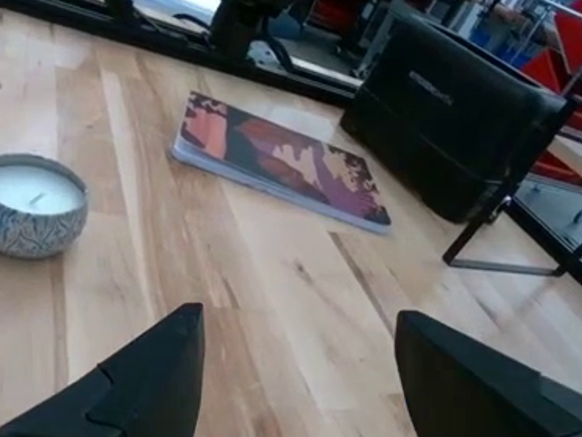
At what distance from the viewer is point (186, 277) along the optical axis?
31.9 cm

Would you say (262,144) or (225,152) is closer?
(225,152)

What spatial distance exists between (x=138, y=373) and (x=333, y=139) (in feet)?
1.959

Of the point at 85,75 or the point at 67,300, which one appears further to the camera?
the point at 85,75

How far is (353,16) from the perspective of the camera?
457.9 centimetres

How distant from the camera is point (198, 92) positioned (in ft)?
1.908

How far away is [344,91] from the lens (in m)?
0.805

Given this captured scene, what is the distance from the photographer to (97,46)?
0.562 m

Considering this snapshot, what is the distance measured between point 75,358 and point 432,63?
0.514 m

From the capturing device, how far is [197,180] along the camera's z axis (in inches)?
16.62

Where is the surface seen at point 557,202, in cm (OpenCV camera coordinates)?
(195.7, -11.5, 384.8)

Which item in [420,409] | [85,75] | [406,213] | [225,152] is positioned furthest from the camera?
[406,213]

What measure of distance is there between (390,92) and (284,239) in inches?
12.49

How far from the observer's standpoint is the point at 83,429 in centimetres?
5.5

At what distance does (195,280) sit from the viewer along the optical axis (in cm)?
32.0

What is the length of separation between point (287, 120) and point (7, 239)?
42.6 cm

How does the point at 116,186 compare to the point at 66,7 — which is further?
the point at 66,7

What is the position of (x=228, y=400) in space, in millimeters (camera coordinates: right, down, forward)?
(-33, 94, 256)

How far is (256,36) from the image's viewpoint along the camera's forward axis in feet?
2.223

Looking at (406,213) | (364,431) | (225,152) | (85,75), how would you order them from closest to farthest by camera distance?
(364,431)
(225,152)
(85,75)
(406,213)

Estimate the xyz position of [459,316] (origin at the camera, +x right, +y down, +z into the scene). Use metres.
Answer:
(0.140, 0.082, 0.429)

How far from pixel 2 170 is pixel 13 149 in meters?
0.086

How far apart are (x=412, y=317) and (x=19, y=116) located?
380 millimetres
